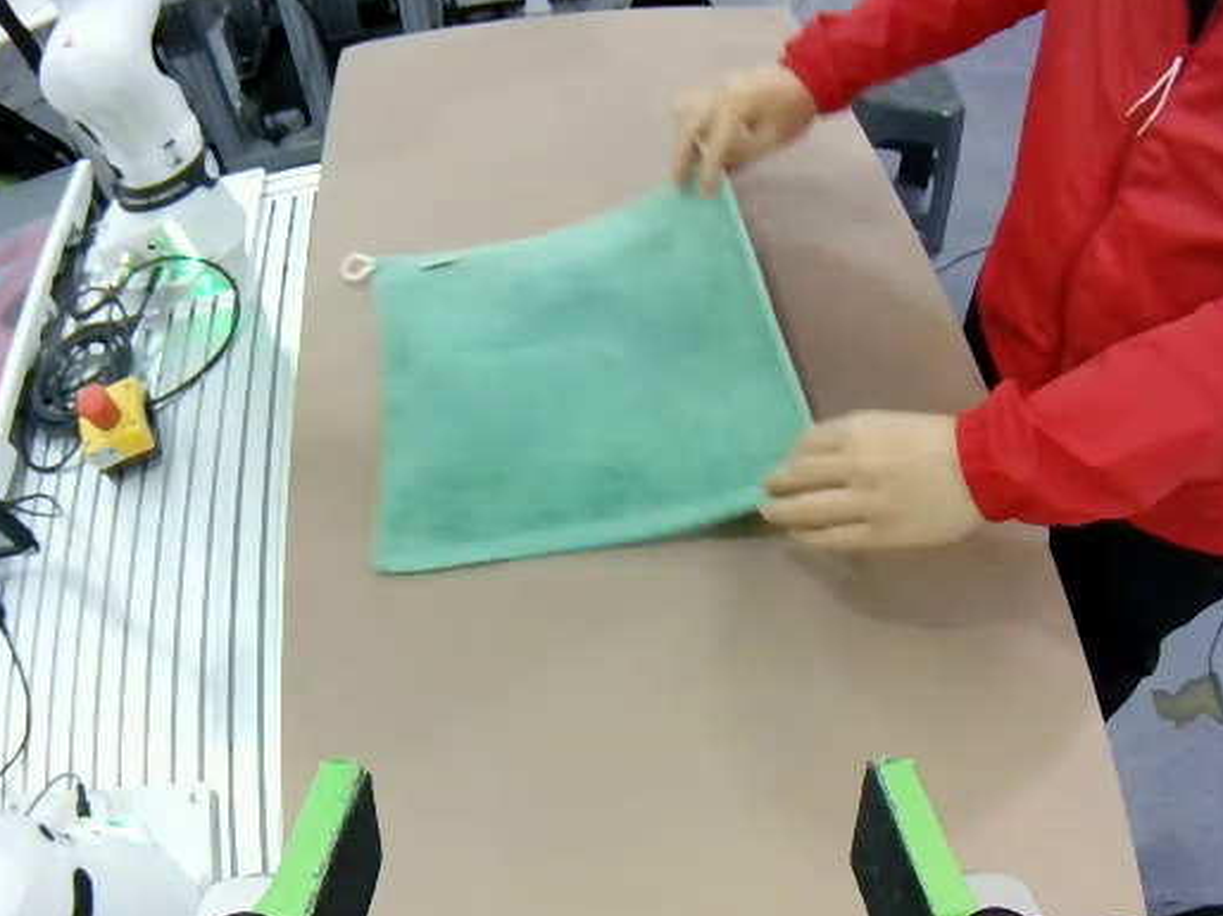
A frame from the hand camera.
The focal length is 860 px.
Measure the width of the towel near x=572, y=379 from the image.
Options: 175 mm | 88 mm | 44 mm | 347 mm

347 mm

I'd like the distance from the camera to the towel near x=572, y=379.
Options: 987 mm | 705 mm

705 mm

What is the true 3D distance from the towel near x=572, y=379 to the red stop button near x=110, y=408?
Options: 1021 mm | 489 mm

489 mm

